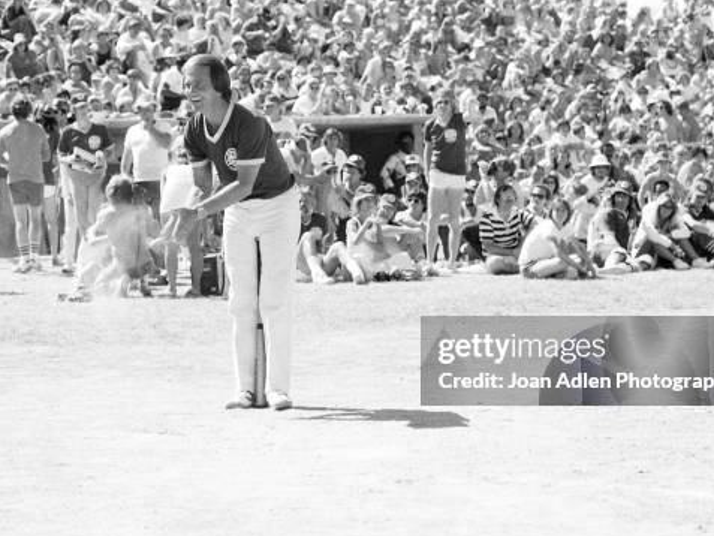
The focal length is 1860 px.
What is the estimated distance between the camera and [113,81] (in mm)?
22583

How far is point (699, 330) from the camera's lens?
12.3 metres

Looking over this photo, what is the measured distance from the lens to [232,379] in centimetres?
1133

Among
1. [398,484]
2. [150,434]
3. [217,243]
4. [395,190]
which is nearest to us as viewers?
[398,484]

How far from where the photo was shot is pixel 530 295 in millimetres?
16721

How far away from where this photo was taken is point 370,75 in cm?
2641

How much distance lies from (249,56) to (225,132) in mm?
16829

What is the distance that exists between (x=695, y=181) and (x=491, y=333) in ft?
33.8

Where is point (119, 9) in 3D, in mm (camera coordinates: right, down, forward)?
(-3229, -3503, 25167)

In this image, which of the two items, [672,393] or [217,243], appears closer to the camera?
[672,393]

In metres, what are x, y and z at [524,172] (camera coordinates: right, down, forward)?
(2.13, -1.21, 23.66)

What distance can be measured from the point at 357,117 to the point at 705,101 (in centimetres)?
838

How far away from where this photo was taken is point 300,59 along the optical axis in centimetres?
2574

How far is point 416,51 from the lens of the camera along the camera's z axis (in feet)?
92.3

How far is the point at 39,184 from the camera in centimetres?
1923

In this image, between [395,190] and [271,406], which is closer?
[271,406]

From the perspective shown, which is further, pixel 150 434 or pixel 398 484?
pixel 150 434

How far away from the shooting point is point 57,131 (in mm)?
20350

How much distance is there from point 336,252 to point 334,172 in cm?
217

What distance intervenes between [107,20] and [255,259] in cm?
1571

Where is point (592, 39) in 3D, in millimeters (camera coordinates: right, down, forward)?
(4164, -4045, 32957)

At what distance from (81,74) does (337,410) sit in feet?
41.9

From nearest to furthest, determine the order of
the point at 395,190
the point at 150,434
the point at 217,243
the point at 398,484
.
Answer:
1. the point at 398,484
2. the point at 150,434
3. the point at 217,243
4. the point at 395,190
